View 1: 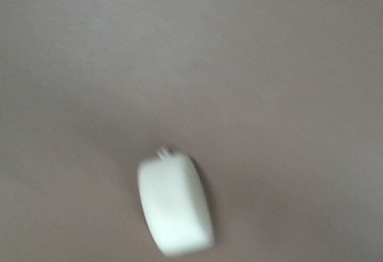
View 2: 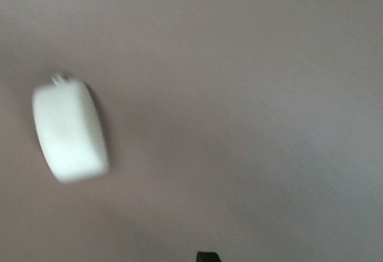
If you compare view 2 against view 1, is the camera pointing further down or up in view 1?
up
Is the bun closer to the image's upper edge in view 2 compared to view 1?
yes
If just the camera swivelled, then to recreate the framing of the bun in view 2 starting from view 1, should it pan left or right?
right
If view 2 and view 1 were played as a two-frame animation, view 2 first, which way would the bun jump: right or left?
right
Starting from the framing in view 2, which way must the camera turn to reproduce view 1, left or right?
left
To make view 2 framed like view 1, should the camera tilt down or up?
up
